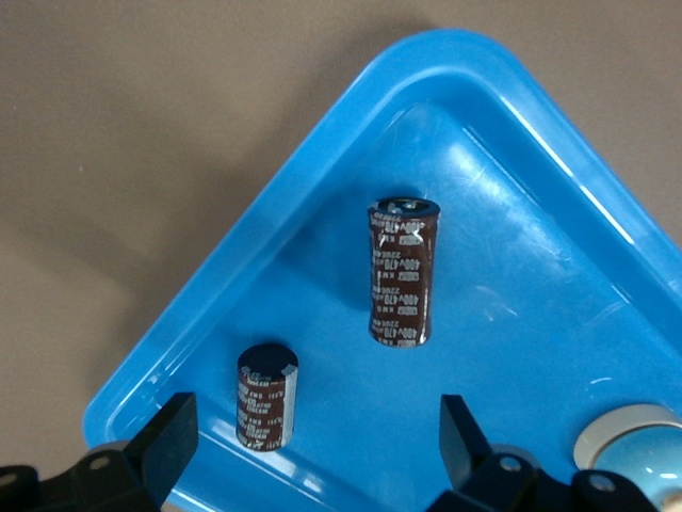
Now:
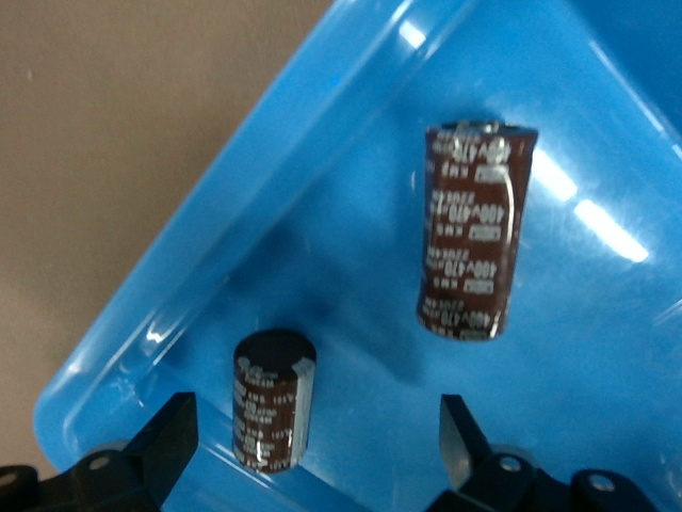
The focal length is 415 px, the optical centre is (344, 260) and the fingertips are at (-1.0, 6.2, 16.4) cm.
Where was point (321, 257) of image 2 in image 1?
[299, 290]
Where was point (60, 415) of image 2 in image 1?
[103, 418]
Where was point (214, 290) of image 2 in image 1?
[219, 317]
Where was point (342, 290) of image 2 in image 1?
[315, 313]
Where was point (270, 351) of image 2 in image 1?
[264, 360]
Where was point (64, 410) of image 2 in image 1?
[106, 414]
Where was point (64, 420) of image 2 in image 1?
[106, 421]
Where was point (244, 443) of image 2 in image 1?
[246, 429]
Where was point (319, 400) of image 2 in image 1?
[301, 395]
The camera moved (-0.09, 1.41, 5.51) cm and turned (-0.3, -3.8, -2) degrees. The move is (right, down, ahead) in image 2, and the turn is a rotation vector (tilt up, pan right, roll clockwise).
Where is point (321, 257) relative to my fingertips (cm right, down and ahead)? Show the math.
Same point in image 1: (299, 290)
Lens distortion: small
With the camera's turn undone = (299, 290) rotated by (0.3, 3.8, 2) degrees = (326, 287)
Parallax in y = 287 - 257 = 30 px
Pixels from centre = 287 - 260 = 27 px
Depth = (focal length * move down - pixels from centre * move ahead) / parallax = (415 * 1.41 - 27 * 5.51) / 30 = (585.15 - 148.77) / 30 = 436.38 / 30 = 14.5 cm
Right of the camera = (x - centre x) * depth / focal length = (321 - 344) * 14.5 / 415 = -0.8 cm
Down from the camera = (y - centre y) * depth / focal length = (257 - 260) * 14.5 / 415 = -0.1 cm
Offset = (right, down, depth) - fingertips = (-0.8, -0.1, 14.5) - (-1.0, 6.2, 16.4) = (0.2, -6.3, -1.9) cm
Is that point where the fingertips would close? no
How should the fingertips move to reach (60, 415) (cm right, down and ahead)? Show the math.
Same point in image 1: (103, 418)
Lens distortion: small
With the camera's turn undone = (103, 418) rotated by (0.3, 3.8, 2) degrees = (134, 402)
Parallax in x = 134 - 60 = 74 px
Pixels from centre = 134 - 344 = -210 px
Depth = (focal length * move right - pixels from centre * move ahead) / parallax = (415 * (-0.09) - (-210) * 5.51) / 74 = (-37.35 - (-1157.1)) / 74 = 1119.75 / 74 = 15.1 cm
Right of the camera ≈ -10.5 cm
Down from the camera ≈ 5.7 cm
Offset = (right, down, depth) - fingertips = (-10.5, 5.7, 15.1) - (-1.0, 6.2, 16.4) = (-9.5, -0.5, -1.3) cm
Is that point where the fingertips would close? no
